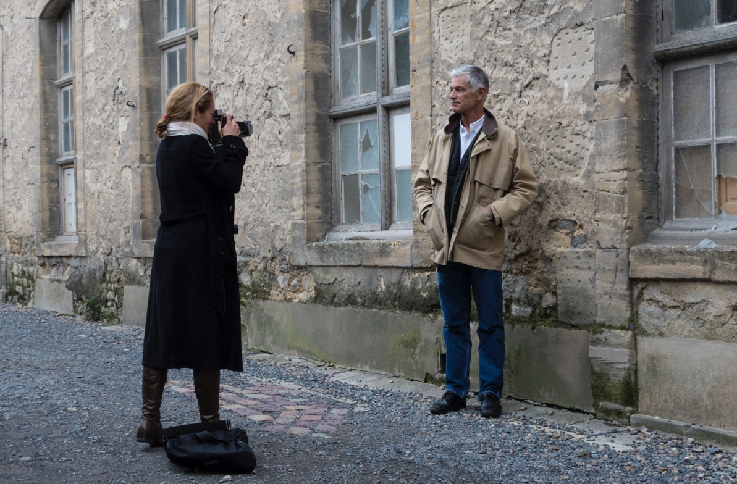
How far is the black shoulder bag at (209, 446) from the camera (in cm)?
370.7
